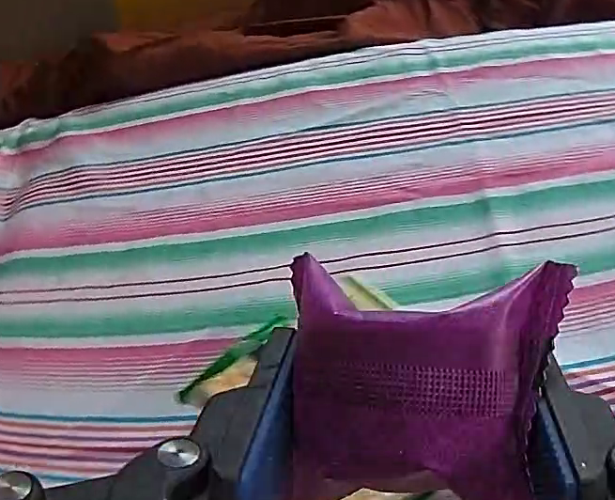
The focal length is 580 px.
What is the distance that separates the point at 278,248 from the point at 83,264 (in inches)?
4.63

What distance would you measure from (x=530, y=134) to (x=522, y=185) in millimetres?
42

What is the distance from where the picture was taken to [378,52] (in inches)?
15.70

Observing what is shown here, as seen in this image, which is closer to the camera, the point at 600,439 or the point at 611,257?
the point at 600,439

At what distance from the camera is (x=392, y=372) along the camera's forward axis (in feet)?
0.317

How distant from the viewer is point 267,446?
8.7cm

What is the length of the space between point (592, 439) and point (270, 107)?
32.9cm

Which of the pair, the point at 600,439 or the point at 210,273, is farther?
the point at 210,273

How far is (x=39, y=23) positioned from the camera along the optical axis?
0.883m

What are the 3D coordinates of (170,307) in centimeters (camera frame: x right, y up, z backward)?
(-6.9, -3.0, -28.6)

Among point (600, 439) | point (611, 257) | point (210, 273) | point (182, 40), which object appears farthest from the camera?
point (182, 40)

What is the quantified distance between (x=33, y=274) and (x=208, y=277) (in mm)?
118

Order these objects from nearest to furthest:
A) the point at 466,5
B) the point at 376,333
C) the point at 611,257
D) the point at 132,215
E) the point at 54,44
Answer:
1. the point at 376,333
2. the point at 611,257
3. the point at 132,215
4. the point at 466,5
5. the point at 54,44

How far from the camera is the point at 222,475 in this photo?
0.078m

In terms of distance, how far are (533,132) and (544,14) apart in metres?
0.278

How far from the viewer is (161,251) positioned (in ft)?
1.024

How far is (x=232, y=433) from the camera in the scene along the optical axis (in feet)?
0.284

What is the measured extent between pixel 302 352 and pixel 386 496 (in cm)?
10.8

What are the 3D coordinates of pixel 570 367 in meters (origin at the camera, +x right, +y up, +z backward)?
(0.108, -0.051, -0.220)

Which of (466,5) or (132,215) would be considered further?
(466,5)

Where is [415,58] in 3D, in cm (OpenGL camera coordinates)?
(7.3, 13.3, -38.2)

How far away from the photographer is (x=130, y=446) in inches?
9.41

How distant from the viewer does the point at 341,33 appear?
43.0cm
